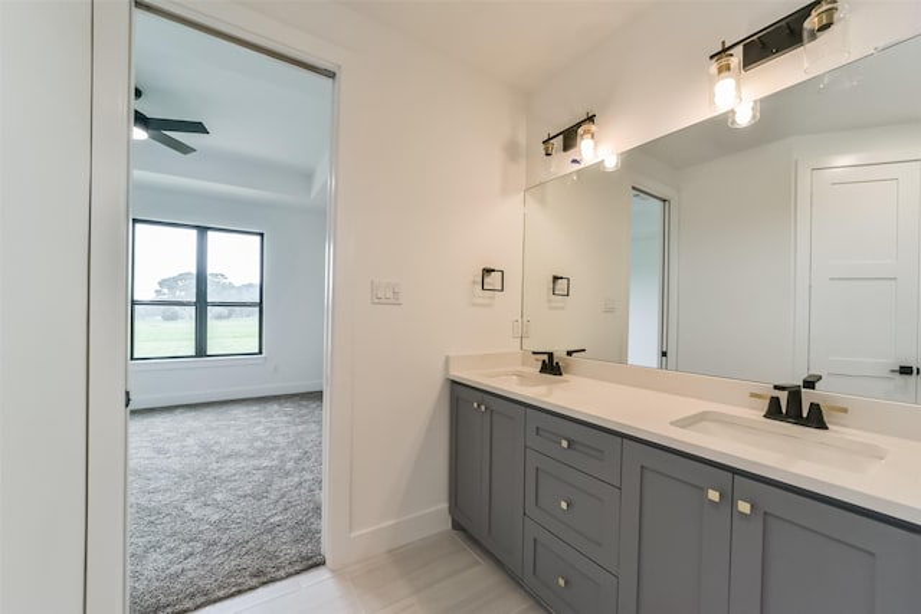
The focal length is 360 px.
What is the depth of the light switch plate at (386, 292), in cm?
181.2
